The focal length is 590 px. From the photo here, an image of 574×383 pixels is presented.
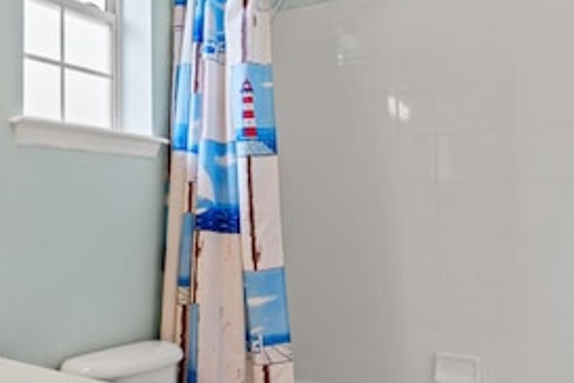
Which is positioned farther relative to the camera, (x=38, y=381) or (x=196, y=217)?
(x=196, y=217)

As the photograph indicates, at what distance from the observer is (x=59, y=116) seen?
5.88 ft

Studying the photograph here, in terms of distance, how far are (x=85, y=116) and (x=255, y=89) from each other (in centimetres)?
58

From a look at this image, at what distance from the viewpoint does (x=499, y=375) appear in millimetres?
2404

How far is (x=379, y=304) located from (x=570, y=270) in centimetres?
68

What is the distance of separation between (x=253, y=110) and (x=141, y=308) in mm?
755

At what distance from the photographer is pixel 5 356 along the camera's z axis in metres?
1.41

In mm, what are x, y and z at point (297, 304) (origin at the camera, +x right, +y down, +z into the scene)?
(22, 508, 2733)

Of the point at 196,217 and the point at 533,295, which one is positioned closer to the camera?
the point at 196,217

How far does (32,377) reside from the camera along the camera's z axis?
1180mm

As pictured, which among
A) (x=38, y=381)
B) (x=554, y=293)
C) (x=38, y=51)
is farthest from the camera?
(x=554, y=293)

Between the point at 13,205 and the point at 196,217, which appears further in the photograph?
the point at 196,217

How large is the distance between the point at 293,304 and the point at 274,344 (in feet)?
2.61

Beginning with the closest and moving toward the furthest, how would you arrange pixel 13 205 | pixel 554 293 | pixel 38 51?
pixel 13 205 → pixel 38 51 → pixel 554 293

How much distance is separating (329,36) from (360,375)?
4.80 feet

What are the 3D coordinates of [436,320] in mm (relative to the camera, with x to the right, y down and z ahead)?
(549, 507, 2491)

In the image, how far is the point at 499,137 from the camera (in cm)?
243

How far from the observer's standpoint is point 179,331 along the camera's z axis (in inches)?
76.0

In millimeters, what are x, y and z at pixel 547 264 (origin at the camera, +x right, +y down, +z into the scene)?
(888, 260, 2356)

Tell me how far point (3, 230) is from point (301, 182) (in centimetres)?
155

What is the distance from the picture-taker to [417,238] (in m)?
2.53

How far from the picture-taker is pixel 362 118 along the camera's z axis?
8.63ft

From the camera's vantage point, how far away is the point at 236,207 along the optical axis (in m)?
1.96
